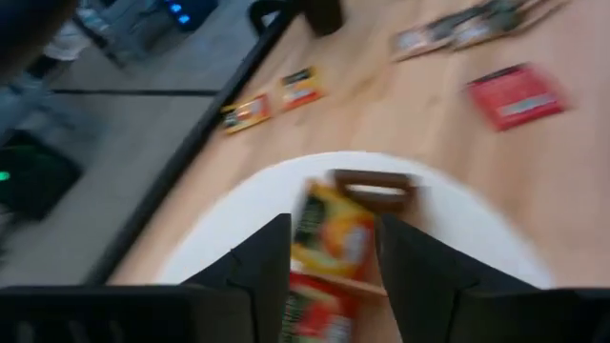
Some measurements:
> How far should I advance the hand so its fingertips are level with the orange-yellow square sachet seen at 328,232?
Roughly 4.5 inches.
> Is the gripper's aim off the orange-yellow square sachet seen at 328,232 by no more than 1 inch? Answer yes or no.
No.
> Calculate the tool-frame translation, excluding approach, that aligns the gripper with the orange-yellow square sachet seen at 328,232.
Right by 0.2 inches, down by 2.7 inches.
